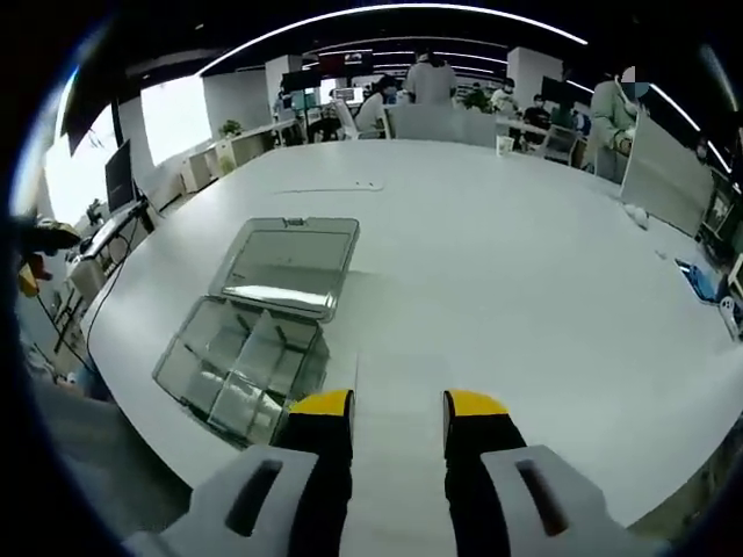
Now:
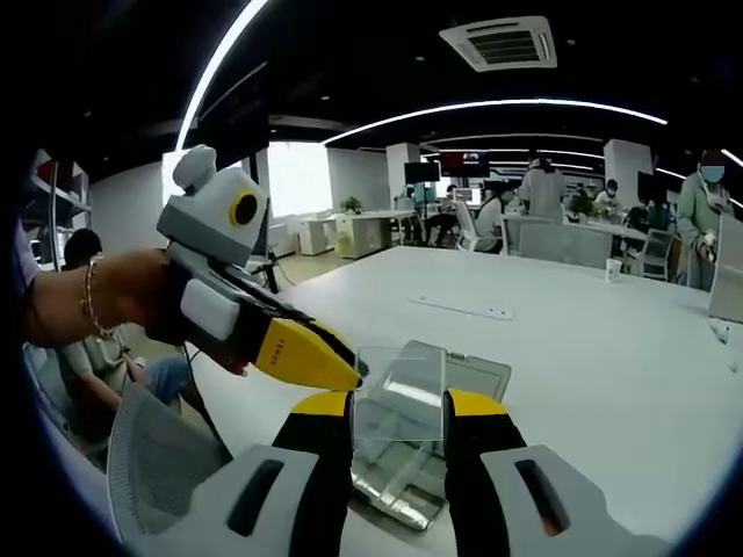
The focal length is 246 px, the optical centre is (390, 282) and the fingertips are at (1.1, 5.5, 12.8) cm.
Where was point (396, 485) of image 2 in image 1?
[249, 394]
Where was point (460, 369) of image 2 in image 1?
[299, 236]
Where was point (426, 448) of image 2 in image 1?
[281, 340]
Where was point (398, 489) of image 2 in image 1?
[254, 398]
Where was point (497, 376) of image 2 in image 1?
[344, 235]
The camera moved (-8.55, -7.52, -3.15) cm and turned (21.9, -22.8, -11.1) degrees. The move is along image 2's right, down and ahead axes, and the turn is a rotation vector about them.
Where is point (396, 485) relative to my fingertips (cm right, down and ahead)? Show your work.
Match in image 1: (249, 394)
Lens distortion: too large to triangulate
Estimated depth ≈ 19.2 cm
Right of the camera ≈ 0.7 cm
Down from the camera ≈ 21.4 cm
From the fingertips = (right, down, depth) − fingertips = (0.7, 21.4, 19.2) − (1.1, 5.5, 12.8) = (-0.4, 15.9, 6.4) cm
Between the fingers? no
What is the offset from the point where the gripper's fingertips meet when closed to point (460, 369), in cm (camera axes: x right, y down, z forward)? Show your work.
Match in image 1: (299, 236)
Lens distortion: too large to triangulate
Estimated depth ≈ 31.2 cm
Right of the camera ≈ 9.6 cm
Down from the camera ≈ 11.9 cm
From the fingertips = (right, down, depth) − fingertips = (9.6, 11.9, 31.2) − (1.1, 5.5, 12.8) = (8.5, 6.4, 18.4) cm
Between the fingers? no
